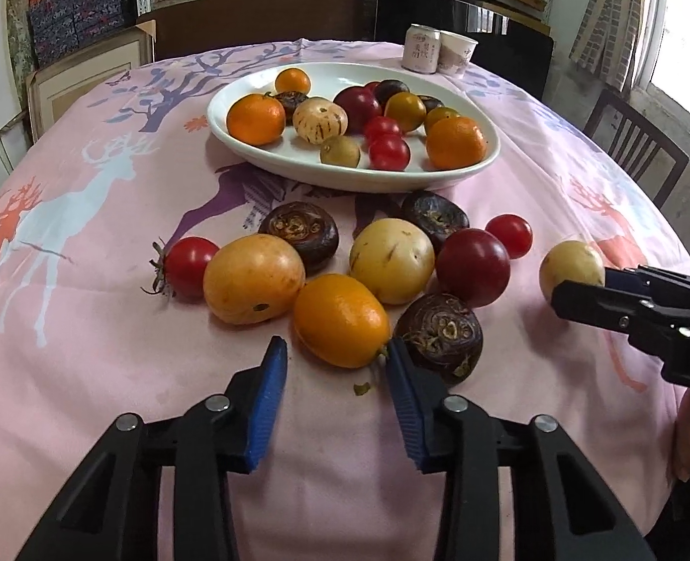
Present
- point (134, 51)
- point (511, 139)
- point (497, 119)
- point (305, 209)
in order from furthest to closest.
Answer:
1. point (134, 51)
2. point (497, 119)
3. point (511, 139)
4. point (305, 209)

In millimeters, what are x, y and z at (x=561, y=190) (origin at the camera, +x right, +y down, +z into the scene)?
(215, -86, 241)

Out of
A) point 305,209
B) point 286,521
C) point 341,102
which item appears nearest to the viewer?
point 286,521

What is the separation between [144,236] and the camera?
0.163 meters

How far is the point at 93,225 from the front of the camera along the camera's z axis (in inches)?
6.35

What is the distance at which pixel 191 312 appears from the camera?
13.7 centimetres

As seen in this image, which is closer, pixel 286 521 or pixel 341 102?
pixel 286 521

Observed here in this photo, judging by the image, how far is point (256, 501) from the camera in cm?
9.0

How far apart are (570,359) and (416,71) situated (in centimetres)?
52.2

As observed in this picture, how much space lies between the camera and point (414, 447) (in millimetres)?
73

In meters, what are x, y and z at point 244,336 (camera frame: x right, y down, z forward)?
(-0.046, 0.026, 0.134)

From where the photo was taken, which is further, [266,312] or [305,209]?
[305,209]

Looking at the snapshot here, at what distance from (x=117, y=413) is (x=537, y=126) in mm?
513

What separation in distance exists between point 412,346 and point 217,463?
0.273ft

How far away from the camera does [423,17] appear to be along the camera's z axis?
197.6 centimetres

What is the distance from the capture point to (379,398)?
0.123 m

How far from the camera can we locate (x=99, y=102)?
1.026 feet

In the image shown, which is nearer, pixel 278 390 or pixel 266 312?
pixel 278 390

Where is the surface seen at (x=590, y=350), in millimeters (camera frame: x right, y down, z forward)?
(147, 43, 139)

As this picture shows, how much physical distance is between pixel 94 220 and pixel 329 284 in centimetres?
18.3

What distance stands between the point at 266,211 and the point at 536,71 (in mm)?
1679

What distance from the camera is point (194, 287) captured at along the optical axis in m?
0.132

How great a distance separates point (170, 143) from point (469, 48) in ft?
1.674
